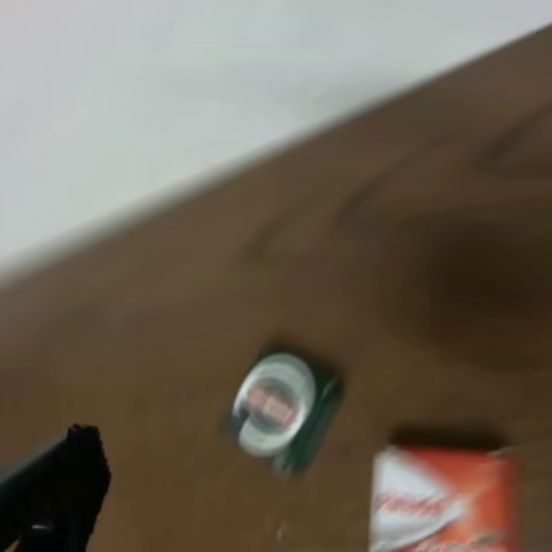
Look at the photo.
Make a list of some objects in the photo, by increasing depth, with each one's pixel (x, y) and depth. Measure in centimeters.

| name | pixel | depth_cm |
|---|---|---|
| red and white box | [424, 498] | 27.6 |
| small green box | [286, 405] | 33.9 |

